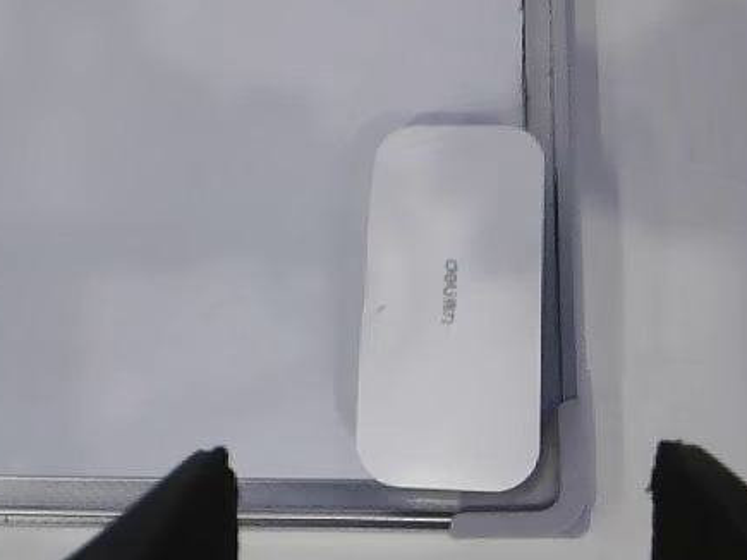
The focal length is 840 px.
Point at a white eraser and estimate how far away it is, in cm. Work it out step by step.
Position in the image: (452, 303)
Edges: (364, 306), (539, 309)
Apparent size = √((539 - 364)² + (309 - 306)²) = 175 px
Real size ≈ 6.1 cm
Distance from the camera = focal length × real size / apparent size = 840 × 6.1 / 175 = 29.3 cm
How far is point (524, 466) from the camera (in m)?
0.273
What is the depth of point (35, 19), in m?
0.371
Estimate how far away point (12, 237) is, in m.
0.344
